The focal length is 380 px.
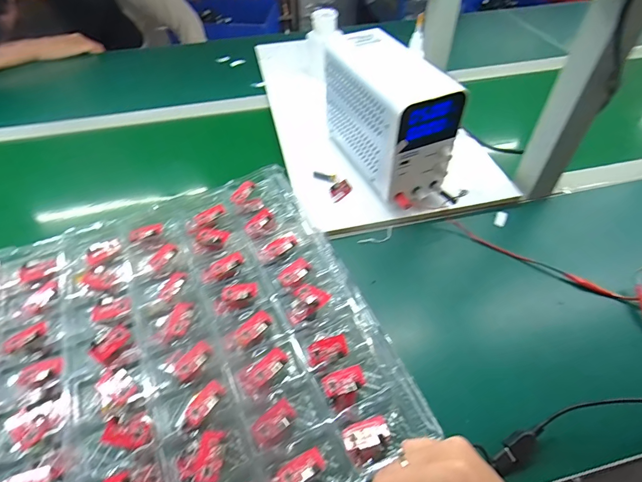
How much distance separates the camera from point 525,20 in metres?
0.931

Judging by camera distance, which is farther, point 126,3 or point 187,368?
point 126,3

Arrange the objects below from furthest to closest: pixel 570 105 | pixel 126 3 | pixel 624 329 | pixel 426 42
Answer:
pixel 126 3
pixel 426 42
pixel 570 105
pixel 624 329

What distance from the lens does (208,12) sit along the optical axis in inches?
91.68

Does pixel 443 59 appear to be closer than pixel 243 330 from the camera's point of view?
No

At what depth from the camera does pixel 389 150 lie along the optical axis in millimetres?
441

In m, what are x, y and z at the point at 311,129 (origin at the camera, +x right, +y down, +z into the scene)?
(-0.015, -0.183, 0.616)

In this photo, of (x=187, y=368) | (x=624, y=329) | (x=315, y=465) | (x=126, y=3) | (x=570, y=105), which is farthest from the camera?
(x=126, y=3)

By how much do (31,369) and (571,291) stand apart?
0.560 m

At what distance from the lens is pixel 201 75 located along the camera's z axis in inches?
32.90

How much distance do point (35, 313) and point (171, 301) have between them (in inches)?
5.34

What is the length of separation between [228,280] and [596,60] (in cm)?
44.2

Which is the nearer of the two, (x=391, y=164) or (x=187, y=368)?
(x=187, y=368)

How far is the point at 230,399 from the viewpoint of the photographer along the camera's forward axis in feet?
1.075

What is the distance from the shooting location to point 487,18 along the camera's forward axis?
1061 mm

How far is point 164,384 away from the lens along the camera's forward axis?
342mm

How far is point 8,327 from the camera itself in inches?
15.11

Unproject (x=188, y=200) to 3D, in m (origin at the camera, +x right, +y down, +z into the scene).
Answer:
(-0.177, -0.054, 0.502)

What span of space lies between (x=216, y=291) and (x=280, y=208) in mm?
131

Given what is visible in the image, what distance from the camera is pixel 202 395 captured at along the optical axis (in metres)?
0.333

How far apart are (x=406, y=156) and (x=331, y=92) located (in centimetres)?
16.8

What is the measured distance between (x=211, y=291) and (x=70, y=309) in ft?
0.472

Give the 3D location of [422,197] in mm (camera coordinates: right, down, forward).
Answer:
(131, -56, 483)
